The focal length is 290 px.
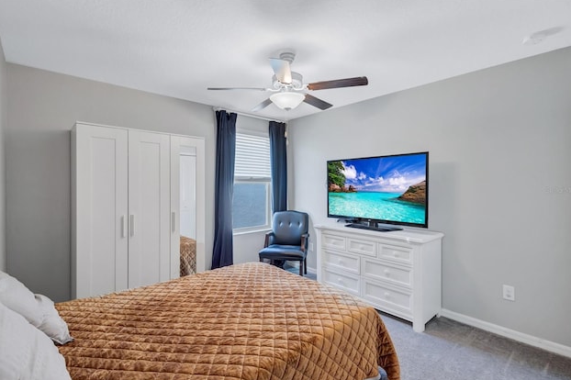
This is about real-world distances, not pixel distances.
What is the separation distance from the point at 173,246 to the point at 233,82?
1.95m

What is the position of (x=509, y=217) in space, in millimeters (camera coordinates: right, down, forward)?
(2059, 256, 2669)

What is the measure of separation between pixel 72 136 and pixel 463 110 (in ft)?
12.9

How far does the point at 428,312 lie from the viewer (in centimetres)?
289

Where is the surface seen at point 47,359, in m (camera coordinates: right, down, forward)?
(-0.85, 0.60, 1.03)

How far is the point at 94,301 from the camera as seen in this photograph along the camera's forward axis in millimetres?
1937

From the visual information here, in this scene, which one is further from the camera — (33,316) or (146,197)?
(146,197)

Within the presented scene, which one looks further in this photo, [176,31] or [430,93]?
[430,93]

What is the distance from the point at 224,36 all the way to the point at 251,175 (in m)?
2.58

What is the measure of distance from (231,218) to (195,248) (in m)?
0.80

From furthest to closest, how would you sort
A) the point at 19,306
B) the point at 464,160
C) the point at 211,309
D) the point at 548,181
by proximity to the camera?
the point at 464,160 → the point at 548,181 → the point at 211,309 → the point at 19,306

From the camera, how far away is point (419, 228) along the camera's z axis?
10.8 feet

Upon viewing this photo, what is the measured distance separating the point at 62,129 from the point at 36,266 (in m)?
1.39

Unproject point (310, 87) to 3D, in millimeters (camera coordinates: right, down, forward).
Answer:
(210, -850, 2411)

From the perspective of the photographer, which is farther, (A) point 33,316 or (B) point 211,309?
(B) point 211,309

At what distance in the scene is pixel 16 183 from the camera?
273 centimetres

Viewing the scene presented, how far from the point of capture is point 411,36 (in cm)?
220

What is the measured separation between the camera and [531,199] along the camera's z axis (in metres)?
2.55

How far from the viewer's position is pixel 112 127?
2.85 meters

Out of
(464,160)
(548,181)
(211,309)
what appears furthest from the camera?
(464,160)

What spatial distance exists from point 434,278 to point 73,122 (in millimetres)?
4092

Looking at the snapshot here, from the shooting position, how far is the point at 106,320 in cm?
168

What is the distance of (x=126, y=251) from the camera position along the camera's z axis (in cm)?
296
